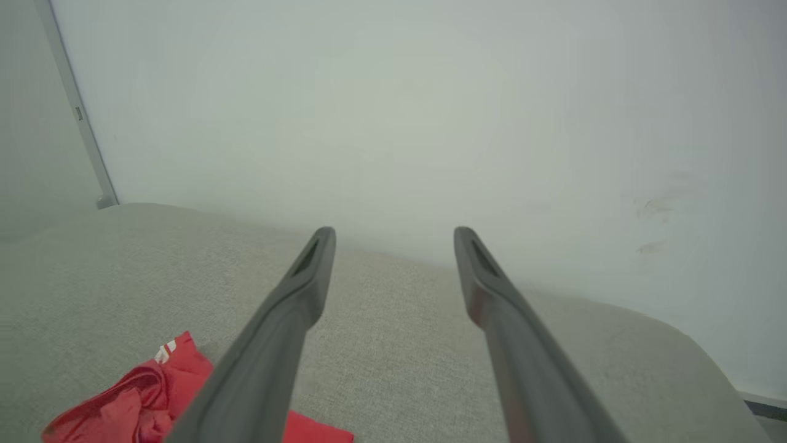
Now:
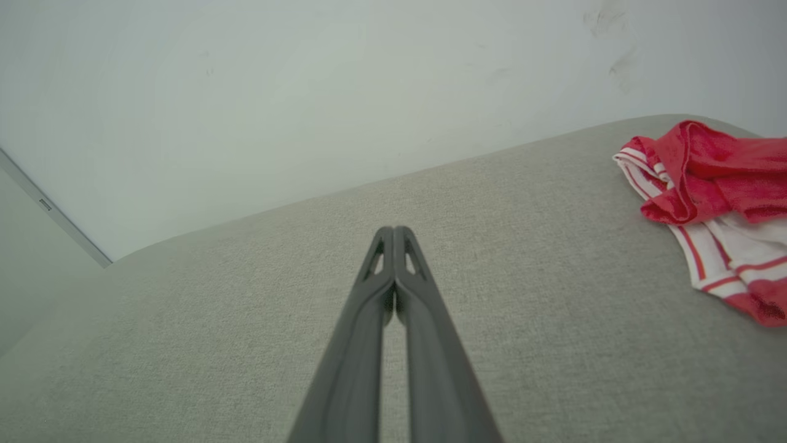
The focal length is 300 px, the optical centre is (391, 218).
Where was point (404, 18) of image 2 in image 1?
[479, 125]
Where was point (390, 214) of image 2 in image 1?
[393, 315]
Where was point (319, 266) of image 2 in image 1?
[311, 344]
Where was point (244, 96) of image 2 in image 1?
[308, 118]
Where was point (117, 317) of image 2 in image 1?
[104, 291]
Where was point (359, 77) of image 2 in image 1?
[417, 153]
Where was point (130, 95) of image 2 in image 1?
[207, 67]
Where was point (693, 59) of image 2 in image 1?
[712, 273]
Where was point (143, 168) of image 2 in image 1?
[186, 130]
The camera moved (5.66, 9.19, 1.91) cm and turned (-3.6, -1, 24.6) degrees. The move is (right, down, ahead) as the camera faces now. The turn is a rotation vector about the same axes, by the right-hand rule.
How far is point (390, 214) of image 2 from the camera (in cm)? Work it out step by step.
In image 1: (393, 315)
Lens distortion: small
With the camera's turn undone = (393, 315) rotated by (3.6, 1, -24.6) degrees = (434, 285)
Shift in y = 285 - 214 = 71 px
Pixels from centre = 285 - 218 = 67 px
Depth = (focal length * move down - pixels from centre * move ahead) / shift = (300 * 9.19 - 67 * 1.91) / 71 = (2757 - 127.97) / 71 = 2629.03 / 71 = 37.0 cm
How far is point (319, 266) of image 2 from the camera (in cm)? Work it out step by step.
In image 1: (311, 344)
Lens distortion: small
With the camera's turn undone = (311, 344) rotated by (3.6, 1, -24.6) degrees = (372, 342)
Shift in y = 342 - 266 = 76 px
Pixels from centre = 342 - 218 = 124 px
Depth = (focal length * move down - pixels from centre * move ahead) / shift = (300 * 9.19 - 124 * 1.91) / 76 = (2757 - 236.84) / 76 = 2520.16 / 76 = 33.2 cm
